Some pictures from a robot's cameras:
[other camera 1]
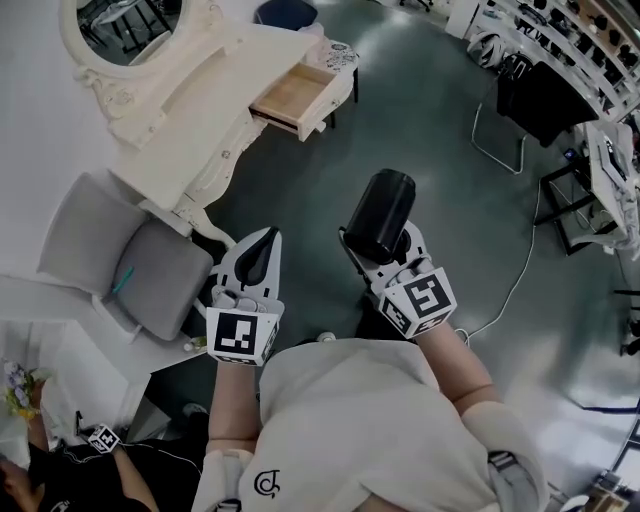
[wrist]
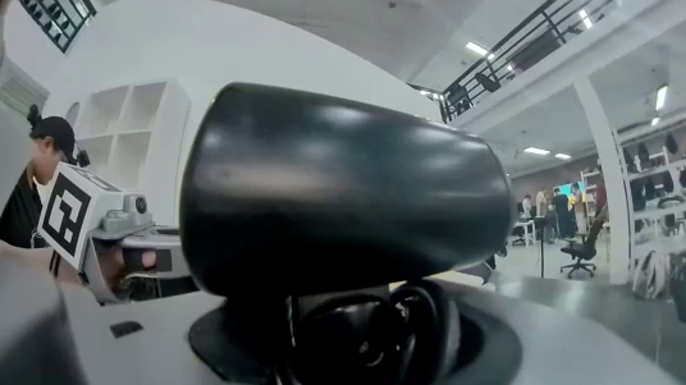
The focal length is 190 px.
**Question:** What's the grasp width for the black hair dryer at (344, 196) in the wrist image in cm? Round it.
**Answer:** Best guess: 7 cm.

